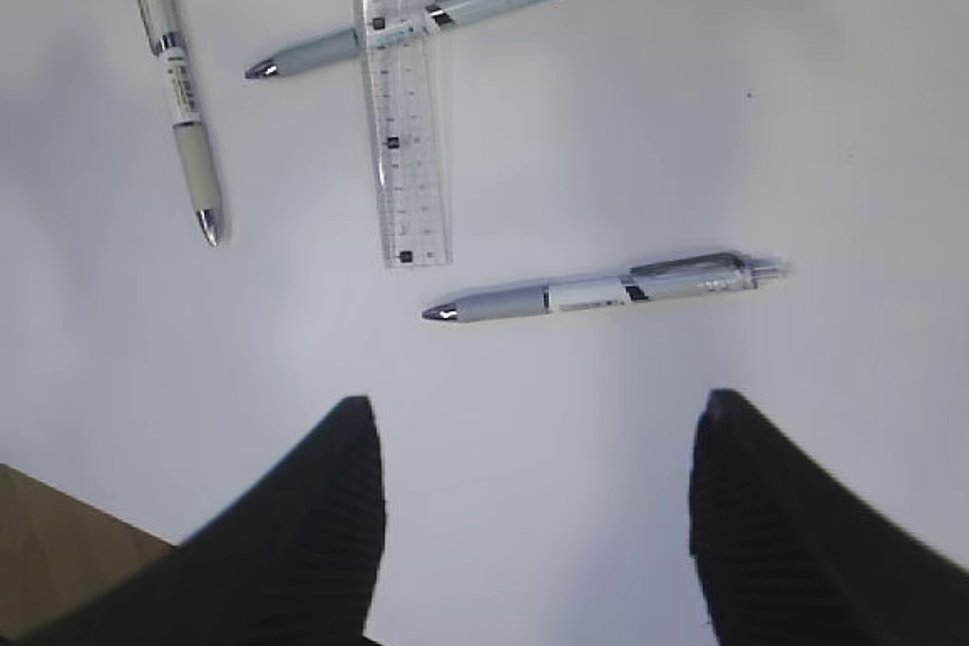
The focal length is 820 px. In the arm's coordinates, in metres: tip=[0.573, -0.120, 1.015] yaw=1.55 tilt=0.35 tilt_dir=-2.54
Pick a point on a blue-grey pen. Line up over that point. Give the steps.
Blue-grey pen: pixel (727, 271)
Where the gripper would land: (635, 229)
Gap right in the picture ~ 0.036 m
Gap up in the picture ~ -0.015 m
Picture right, in the arm's axes = (cos(yaw), sin(yaw)) = (cos(1.55), sin(1.55)) = (0.021, 1.000)
Picture up, in the arm's axes = (-sin(yaw), cos(yaw)) = (-1.000, 0.021)
Move = gap right * picture right + gap up * picture up = 0.036 * (0.021, 1.000) + (-0.015) * (-1.000, 0.021) = (0.016, 0.036) m
Goal = tip + move = (0.573, -0.120) + (0.016, 0.036) = (0.589, -0.084) m
Length of the move = sqrt(0.016**2 + 0.036**2) = 0.039 m
Lined up before moving (within 0.02 m)? 0.039 >= 0.02, so no
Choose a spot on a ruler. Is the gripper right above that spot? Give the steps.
Ruler: pixel (414, 226)
Where the gripper would land: (635, 229)
Gap right in the picture ~ -0.096 m
Gap up in the picture ~ -0.001 m
Picture right, in the arm's axes = (cos(yaw), sin(yaw)) = (cos(1.55), sin(1.55)) = (0.021, 1.000)
Picture up, in the arm's axes = (-sin(yaw), cos(yaw)) = (-1.000, 0.021)
Move = gap right * picture right + gap up * picture up = -0.096 * (0.021, 1.000) + (-0.001) * (-1.000, 0.021) = (-0.001, -0.096) m
Goal = tip + move = (0.573, -0.120) + (-0.001, -0.096) = (0.572, -0.216) m
Length of the move = sqrt((-0.001)**2 + (-0.096)**2) = 0.096 m
Lined up (within 0.02 m)? 0.096 >= 0.02, so no
